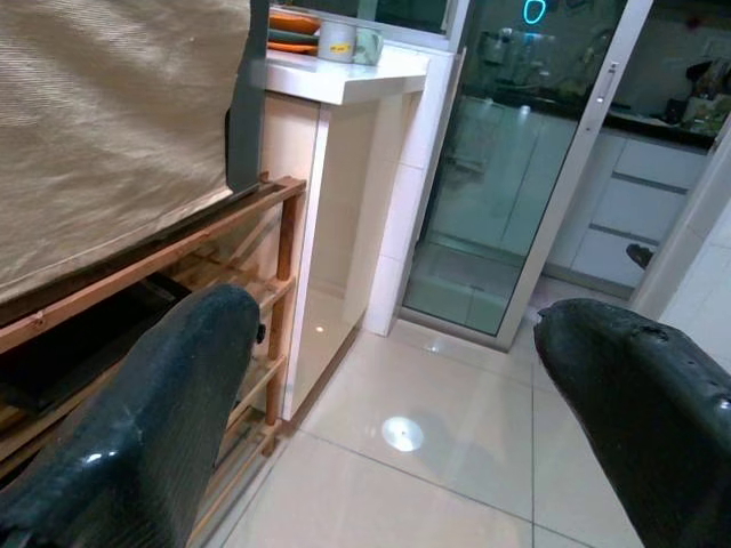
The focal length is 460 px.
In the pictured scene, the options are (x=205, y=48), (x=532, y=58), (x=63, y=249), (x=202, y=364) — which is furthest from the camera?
(x=532, y=58)

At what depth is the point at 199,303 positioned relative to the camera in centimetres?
8.3

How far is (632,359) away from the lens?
0.239 ft

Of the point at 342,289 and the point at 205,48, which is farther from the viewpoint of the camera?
the point at 342,289

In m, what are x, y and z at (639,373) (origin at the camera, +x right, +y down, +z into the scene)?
(0.043, 0.016, 0.072)

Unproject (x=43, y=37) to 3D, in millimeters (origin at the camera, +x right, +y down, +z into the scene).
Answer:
(-211, -153, 308)

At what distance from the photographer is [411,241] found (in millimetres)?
1288

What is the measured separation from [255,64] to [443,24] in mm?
711

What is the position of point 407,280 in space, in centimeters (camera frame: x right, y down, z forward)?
(13.6, 3.7, 144.9)

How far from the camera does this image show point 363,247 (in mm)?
1124

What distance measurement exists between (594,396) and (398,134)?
106.0cm

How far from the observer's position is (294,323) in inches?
35.15

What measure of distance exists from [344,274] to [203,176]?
0.556 metres

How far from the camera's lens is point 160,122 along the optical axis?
0.430 meters

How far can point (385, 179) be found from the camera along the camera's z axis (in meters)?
1.111

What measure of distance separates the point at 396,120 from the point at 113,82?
0.752m

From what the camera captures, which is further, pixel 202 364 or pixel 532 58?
pixel 532 58

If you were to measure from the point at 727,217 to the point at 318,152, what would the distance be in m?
0.931

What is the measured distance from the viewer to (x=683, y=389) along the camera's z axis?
0.211 ft

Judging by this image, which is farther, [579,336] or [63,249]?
[63,249]

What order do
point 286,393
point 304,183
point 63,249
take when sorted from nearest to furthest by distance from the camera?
point 63,249
point 304,183
point 286,393

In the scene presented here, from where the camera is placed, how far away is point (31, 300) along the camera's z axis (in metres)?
0.370

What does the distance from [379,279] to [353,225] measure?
374mm
